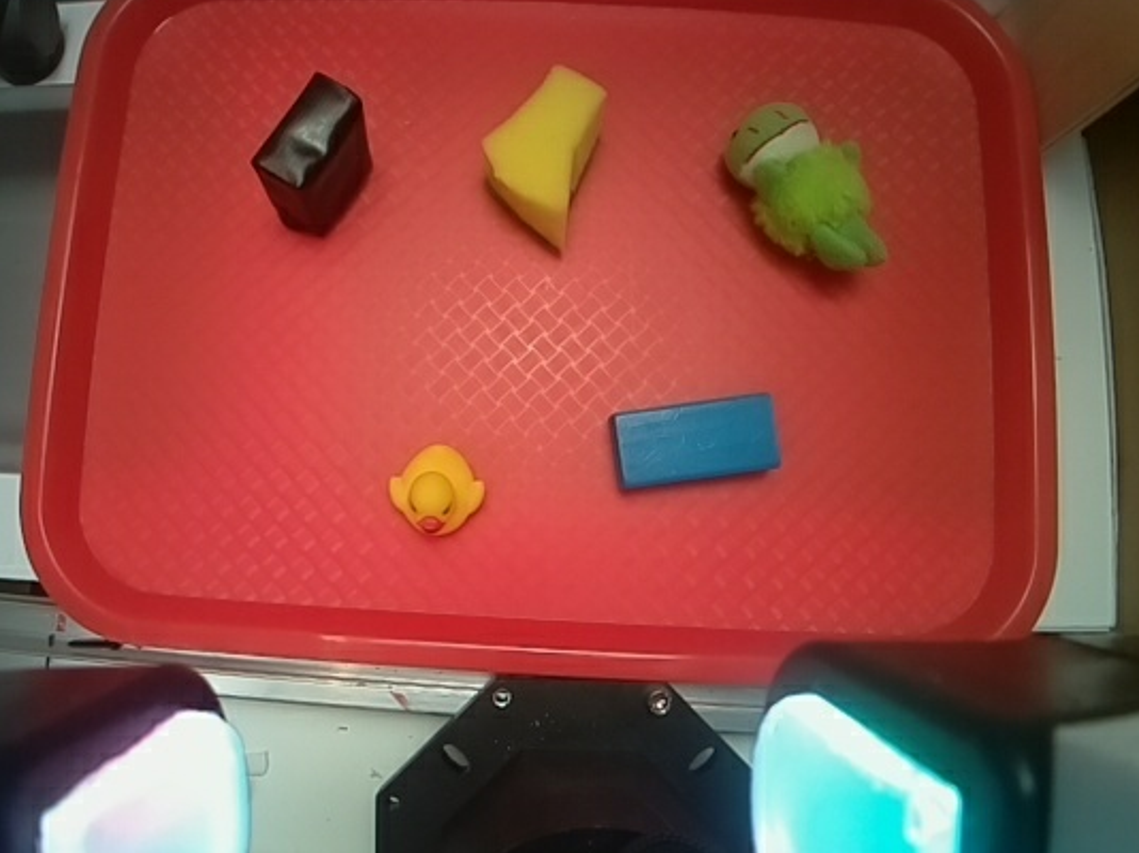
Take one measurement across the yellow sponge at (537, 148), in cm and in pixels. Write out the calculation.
Real size ~ 6.2 cm
Endpoints: (516, 216), (564, 66)
Size in pixels = sqrt((564 - 516)**2 + (216 - 66)**2) = 157 px
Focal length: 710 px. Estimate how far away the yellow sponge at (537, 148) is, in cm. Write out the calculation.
Distance from the camera = focal length * real size / size in pixels = 710 * 6.2 / 157 = 28.0 cm
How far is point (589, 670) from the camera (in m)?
0.266
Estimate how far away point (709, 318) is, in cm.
28.8
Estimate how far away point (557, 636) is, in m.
0.272
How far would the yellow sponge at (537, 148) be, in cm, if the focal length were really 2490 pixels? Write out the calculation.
Distance from the camera = focal length * real size / size in pixels = 2490 * 6.2 / 157 = 98.3 cm
